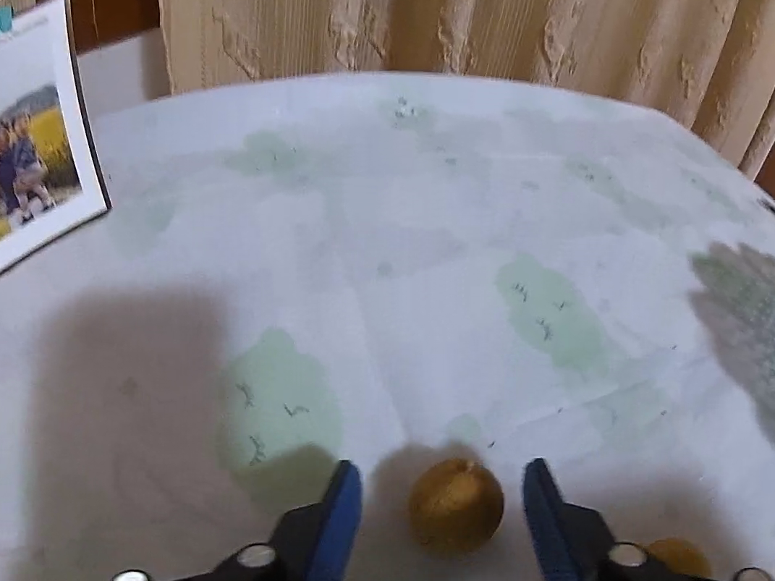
<question>How wide does the small brownish-yellow fruit measure?</question>
<answer>Looks like 1.0 inches.</answer>
<question>the tablecloth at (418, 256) or the small brownish-yellow fruit nearer to camera</question>
<answer>Should be the small brownish-yellow fruit.</answer>
<question>What distance separates the small brownish-yellow fruit at (456, 506) from the tablecloth?</question>
<answer>They're about 4.9 inches apart.</answer>
